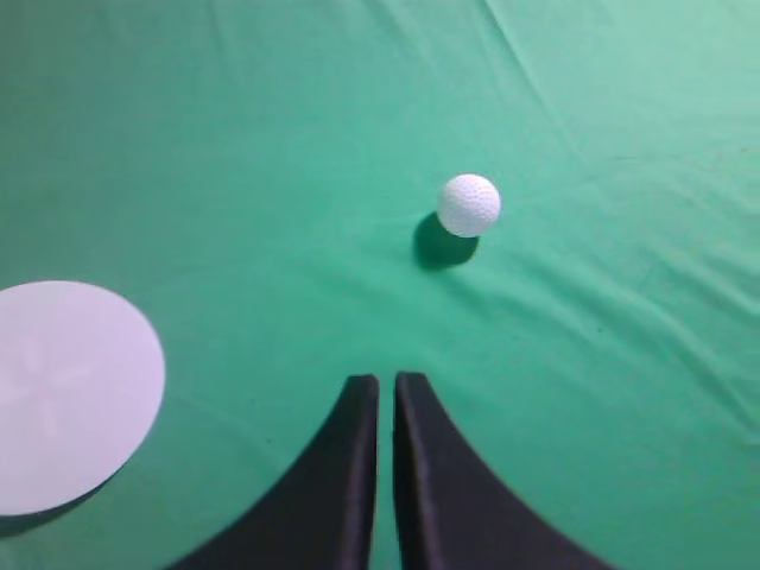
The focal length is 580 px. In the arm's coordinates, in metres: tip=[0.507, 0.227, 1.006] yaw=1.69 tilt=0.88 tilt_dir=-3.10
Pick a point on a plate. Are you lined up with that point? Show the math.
Plate: pixel (65, 392)
Spot straight below the gripper: (348, 523)
Error right in the picture ≈ -0.148 m
Error up in the picture ≈ 0.059 m
Picture right, in the arm's axes = (cos(yaw), sin(yaw)) = (cos(1.69), sin(1.69)) = (-0.119, 0.993)
Picture up, in the arm's axes = (-sin(yaw), cos(yaw)) = (-0.993, -0.119)
Move = error right × picture right + error up × picture up = -0.148 × (-0.119, 0.993) + 0.059 × (-0.993, -0.119) = (-0.041, -0.154) m
Goal = tip + move = (0.507, 0.227) + (-0.041, -0.154) = (0.466, 0.073) m
Length of the move = √((-0.041)² + (-0.154)²) = 0.159 m
Lined up (within 0.02 m)? 0.159 ≥ 0.02, so no
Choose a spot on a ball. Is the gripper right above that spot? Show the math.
Ball: pixel (469, 204)
Spot straight below the gripper: (348, 523)
Error right in the picture ≈ 0.064 m
Error up in the picture ≈ 0.172 m
Picture right, in the arm's axes = (cos(yaw), sin(yaw)) = (cos(1.69), sin(1.69)) = (-0.119, 0.993)
Picture up, in the arm's axes = (-sin(yaw), cos(yaw)) = (-0.993, -0.119)
Move = error right × picture right + error up × picture up = 0.064 × (-0.119, 0.993) + 0.172 × (-0.993, -0.119) = (-0.178, 0.043) m
Goal = tip + move = (0.507, 0.227) + (-0.178, 0.043) = (0.329, 0.270) m
Length of the move = √((-0.178)² + 0.043²) = 0.183 m
Lined up (within 0.02 m)? 0.183 ≥ 0.02, so no
